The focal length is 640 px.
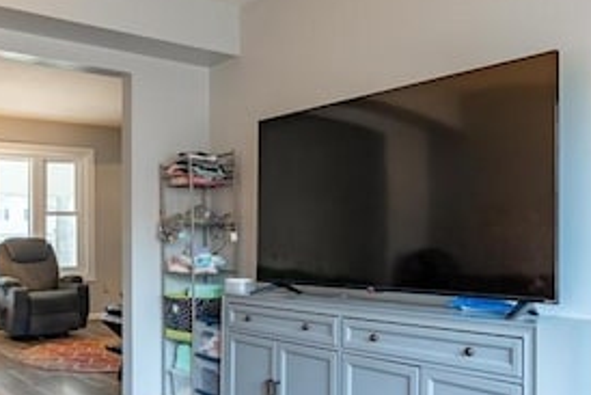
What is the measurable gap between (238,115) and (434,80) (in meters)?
1.64

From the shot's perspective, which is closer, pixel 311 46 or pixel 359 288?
pixel 359 288

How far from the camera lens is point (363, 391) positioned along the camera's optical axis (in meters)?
2.67

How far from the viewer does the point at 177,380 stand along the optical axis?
3.93 m

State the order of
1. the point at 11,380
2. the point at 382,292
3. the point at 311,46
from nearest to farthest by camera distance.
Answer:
the point at 382,292 < the point at 311,46 < the point at 11,380

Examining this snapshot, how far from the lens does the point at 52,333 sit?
20.1 feet

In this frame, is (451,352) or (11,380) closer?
(451,352)

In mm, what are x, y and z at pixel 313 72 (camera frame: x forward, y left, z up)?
(3581, -74, 669)

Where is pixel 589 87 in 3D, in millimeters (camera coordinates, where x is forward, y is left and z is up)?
(2517, -1003, 380)

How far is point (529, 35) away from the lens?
2.71 metres

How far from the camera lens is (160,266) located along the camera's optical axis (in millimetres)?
3974

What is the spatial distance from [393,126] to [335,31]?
2.82 ft

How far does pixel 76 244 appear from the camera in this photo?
7.64 meters

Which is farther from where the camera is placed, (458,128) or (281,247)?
(281,247)

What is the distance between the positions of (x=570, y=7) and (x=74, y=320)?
5.25 m

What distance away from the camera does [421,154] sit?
9.02 feet

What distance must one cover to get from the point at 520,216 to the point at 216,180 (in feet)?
6.50

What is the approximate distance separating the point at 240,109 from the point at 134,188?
829 mm

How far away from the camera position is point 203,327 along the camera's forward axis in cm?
364

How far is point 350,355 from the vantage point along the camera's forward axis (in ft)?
8.95

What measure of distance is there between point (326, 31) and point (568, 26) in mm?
1264

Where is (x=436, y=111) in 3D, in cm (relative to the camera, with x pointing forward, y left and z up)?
(270, -53, 33)

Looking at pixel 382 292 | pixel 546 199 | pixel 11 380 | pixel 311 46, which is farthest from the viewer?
pixel 11 380
